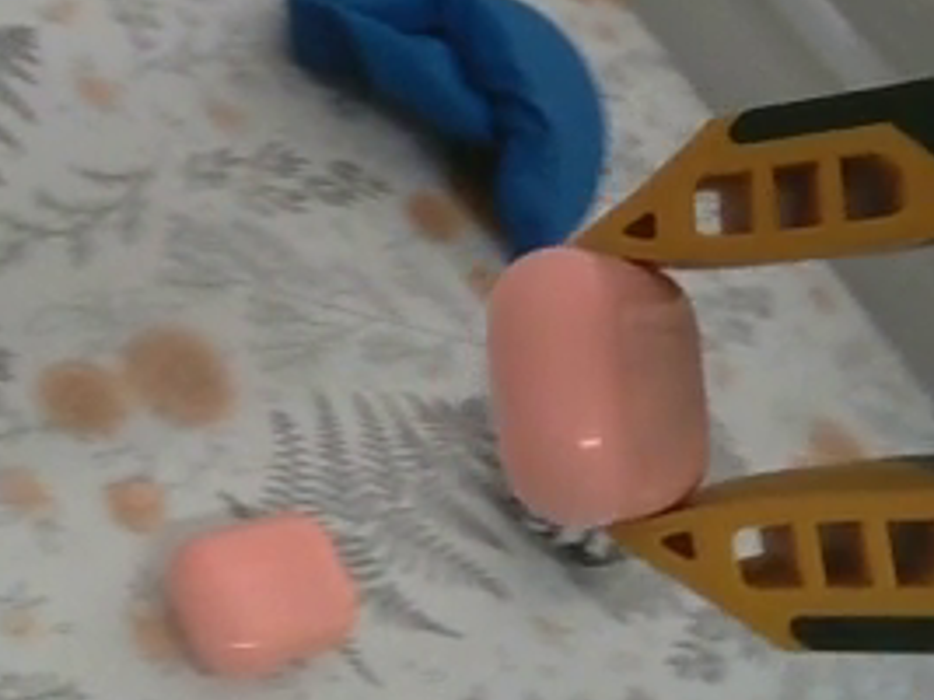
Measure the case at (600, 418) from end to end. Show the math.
True size ≈ 4.3 cm
Opposite edges: (582, 251), (612, 522)
Size in pixels = √((612 - 582)² + (522 - 251)²) = 273 px
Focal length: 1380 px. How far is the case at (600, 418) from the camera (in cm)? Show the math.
Distance = focal length · true size / size in pixels = 1380 · 4.3 / 273 = 21.7 cm
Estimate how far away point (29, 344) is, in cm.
44.5
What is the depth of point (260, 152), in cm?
57.5
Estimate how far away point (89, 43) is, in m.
0.56
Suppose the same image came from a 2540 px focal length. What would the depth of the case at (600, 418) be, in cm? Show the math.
Distance = focal length · true size / size in pixels = 2540 · 4.3 / 273 = 40.0 cm
